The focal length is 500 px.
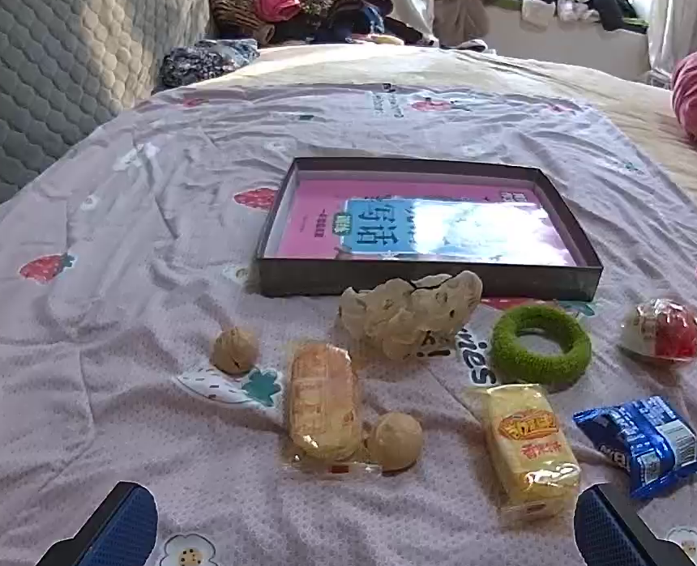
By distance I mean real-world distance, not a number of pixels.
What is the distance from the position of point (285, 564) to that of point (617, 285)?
38.7 centimetres

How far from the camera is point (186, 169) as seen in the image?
0.647 metres

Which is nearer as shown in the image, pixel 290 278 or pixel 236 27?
pixel 290 278

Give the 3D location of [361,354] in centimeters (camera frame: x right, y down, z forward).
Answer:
(0.9, 5.1, 35.5)

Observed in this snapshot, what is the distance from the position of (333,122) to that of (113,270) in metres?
0.457

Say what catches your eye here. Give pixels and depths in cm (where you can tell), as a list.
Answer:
- beige mesh sponge [411, 308]
- red-and-white wrapped sweet [664, 329]: 30.7 cm
- shallow dark box [289, 280]: 42.0 cm
- orange biscuit pack [323, 403]: 28.5 cm
- blue snack packet [646, 444]: 24.1 cm
- yellow cake pack [530, 450]: 24.0 cm

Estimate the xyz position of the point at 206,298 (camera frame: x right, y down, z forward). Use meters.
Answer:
(-0.119, 0.011, 0.407)

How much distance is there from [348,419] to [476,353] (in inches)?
4.87

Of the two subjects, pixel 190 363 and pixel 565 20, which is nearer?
pixel 190 363

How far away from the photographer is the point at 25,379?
32.0cm

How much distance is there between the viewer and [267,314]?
39.7cm

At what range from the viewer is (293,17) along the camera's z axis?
5.794 ft

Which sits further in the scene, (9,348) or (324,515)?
(9,348)

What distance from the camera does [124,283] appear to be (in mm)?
429

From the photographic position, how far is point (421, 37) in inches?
86.35

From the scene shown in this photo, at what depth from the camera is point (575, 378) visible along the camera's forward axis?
1.047ft

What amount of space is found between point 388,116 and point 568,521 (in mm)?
730

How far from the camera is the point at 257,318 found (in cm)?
39.1
